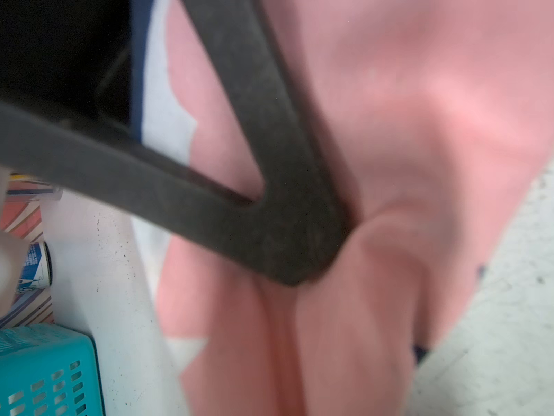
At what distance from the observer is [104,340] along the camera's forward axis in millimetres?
261

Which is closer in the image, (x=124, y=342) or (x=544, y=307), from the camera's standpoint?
(x=544, y=307)

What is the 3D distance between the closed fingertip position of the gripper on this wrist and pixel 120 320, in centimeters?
21.0

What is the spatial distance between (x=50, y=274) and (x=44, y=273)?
0.038 feet

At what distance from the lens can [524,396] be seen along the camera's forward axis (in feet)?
0.20

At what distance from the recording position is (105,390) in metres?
0.27

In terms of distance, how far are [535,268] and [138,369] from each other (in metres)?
0.27

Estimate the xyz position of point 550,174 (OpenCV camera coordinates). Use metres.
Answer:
(0.073, -0.008, 0.056)

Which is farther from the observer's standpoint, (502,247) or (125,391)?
(125,391)

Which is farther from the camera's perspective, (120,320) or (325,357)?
(120,320)

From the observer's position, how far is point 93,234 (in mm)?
259

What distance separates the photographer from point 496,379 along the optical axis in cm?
6.6

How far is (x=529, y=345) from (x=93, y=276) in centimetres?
33.9

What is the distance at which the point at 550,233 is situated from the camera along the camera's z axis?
5.6 centimetres

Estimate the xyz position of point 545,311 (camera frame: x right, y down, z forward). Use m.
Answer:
(0.075, 0.027, 0.058)

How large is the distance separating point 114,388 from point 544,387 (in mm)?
332

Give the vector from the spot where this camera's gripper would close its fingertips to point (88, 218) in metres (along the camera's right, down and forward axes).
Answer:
(-0.206, -0.039, 0.168)

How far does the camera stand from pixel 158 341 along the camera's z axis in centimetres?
19.2

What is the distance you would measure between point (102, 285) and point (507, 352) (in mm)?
312

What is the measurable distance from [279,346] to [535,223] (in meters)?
0.08

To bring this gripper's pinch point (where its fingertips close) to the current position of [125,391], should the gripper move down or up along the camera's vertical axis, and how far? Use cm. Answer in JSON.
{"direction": "down", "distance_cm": 11.3}

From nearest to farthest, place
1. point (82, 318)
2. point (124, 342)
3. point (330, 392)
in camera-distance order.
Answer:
1. point (330, 392)
2. point (124, 342)
3. point (82, 318)

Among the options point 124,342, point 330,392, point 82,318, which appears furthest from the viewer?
point 82,318

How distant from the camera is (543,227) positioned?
0.188 ft

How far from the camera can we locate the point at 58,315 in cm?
36.8

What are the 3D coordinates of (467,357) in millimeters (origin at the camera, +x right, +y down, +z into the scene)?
(61, 45, 70)

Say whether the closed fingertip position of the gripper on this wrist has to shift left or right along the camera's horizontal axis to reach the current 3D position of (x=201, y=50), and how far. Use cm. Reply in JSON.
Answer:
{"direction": "left", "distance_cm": 2.2}
